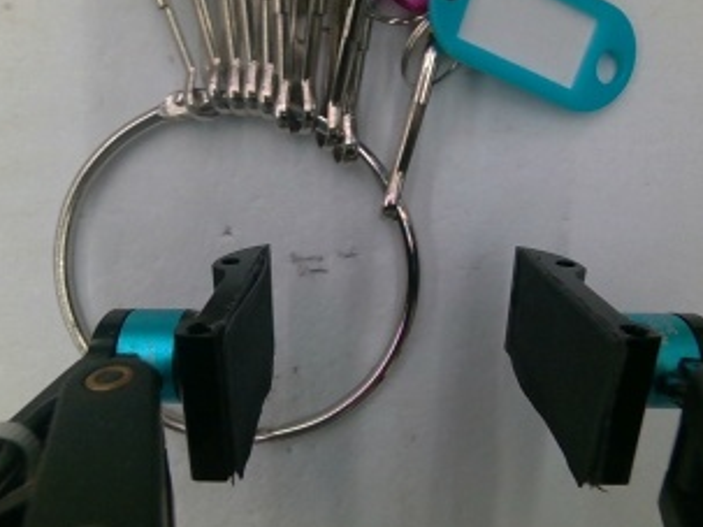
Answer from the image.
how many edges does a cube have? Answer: twelve
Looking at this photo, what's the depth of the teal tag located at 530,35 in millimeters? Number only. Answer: 99
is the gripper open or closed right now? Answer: it's open
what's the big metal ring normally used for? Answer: it's used to hold a bunch of keys or similar small items together.
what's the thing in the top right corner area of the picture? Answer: a plastic label tag
